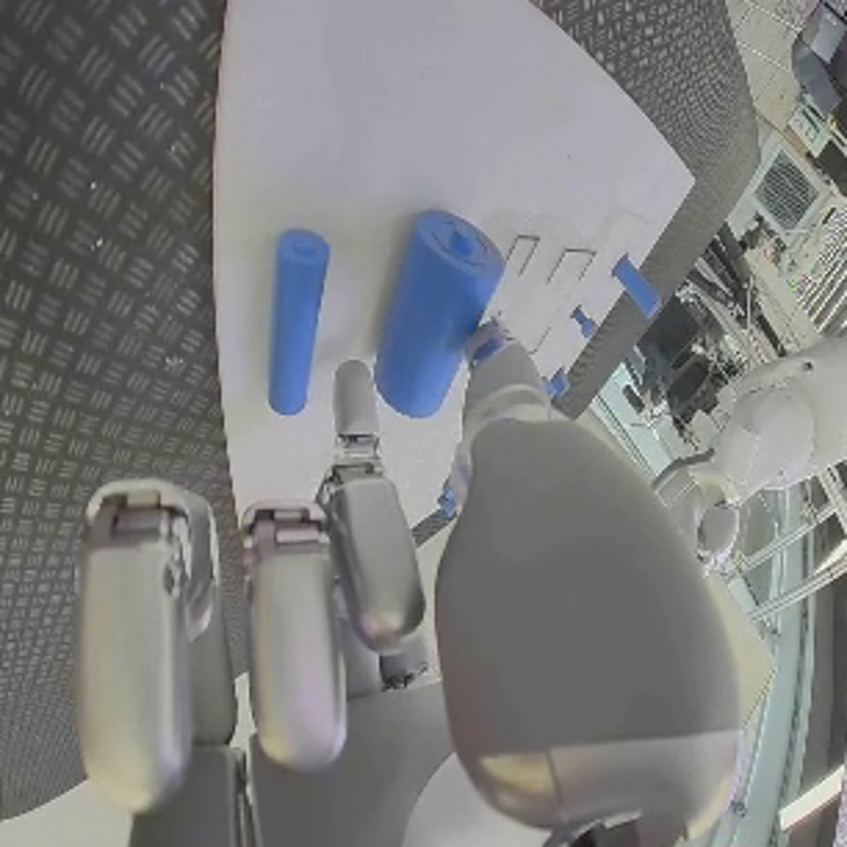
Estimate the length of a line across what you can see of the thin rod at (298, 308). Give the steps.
True span ≈ 4.9 cm
Edges: (292, 414), (303, 232)
Span in pixels = √((303 − 292)² + (414 − 232)²) = 182 px
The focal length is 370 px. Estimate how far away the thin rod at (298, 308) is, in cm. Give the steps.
Depth = focal length × true span / span in pixels = 370 × 4.9 / 182 = 10.0 cm
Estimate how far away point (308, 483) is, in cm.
19.6
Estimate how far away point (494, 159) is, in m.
0.12
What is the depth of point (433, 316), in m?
0.12
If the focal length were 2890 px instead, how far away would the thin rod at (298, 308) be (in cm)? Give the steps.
Depth = focal length × true span / span in pixels = 2890 × 4.9 / 182 = 77.8 cm
